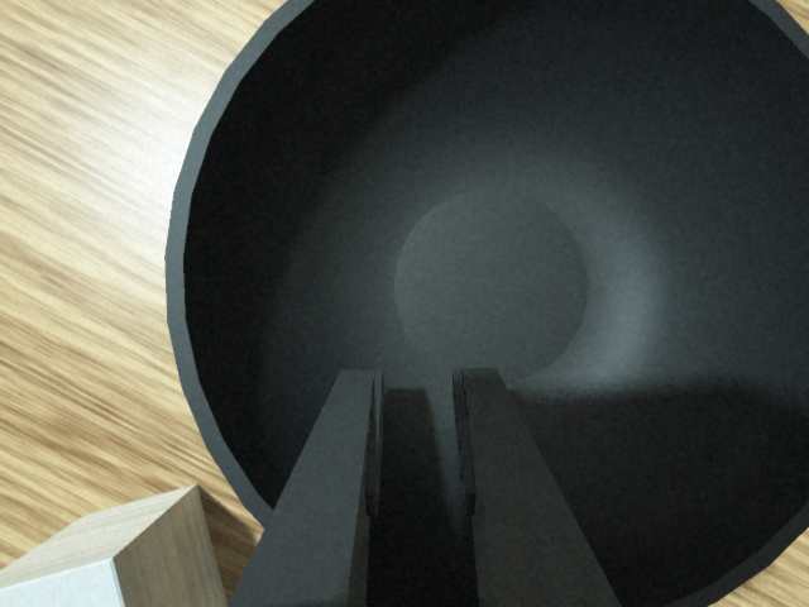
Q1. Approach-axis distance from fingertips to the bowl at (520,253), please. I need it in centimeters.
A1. 3.8 centimeters

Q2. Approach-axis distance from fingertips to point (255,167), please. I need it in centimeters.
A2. 2.2 centimeters

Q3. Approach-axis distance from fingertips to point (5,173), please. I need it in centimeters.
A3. 4.9 centimeters

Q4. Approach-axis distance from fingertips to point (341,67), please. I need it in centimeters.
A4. 3.7 centimeters

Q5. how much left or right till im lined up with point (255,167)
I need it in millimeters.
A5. left by 32 millimeters

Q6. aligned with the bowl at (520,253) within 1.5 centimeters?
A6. no

